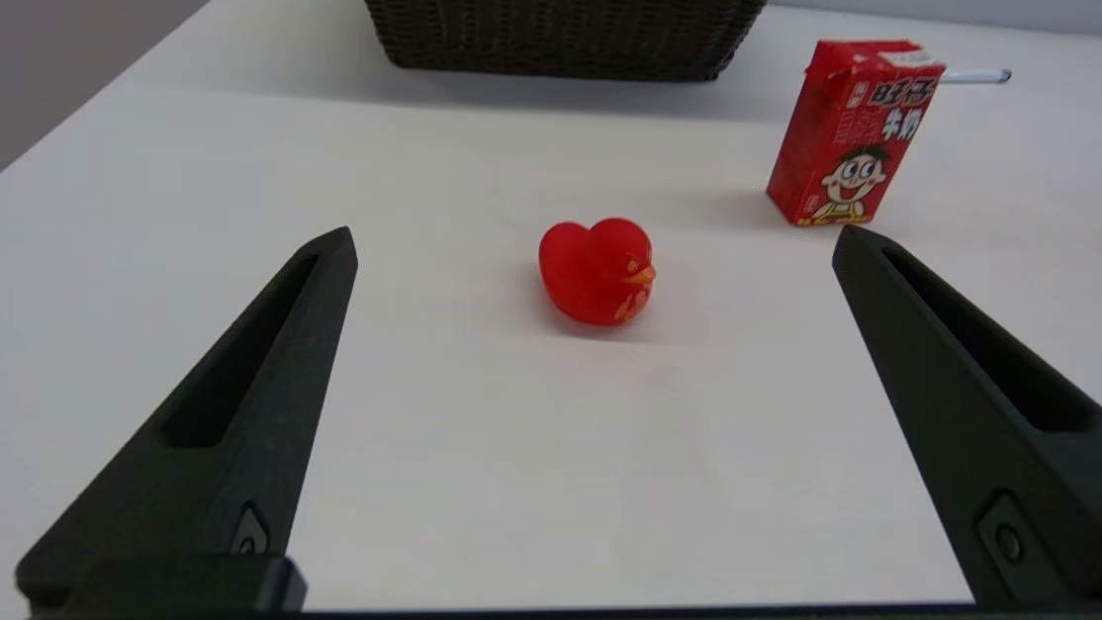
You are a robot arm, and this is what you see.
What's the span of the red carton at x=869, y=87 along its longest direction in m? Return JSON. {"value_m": 0.09}
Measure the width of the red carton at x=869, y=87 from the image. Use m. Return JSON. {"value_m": 0.06}
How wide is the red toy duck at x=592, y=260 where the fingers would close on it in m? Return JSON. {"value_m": 0.04}
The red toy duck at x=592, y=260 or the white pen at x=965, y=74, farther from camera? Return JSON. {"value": "white pen"}
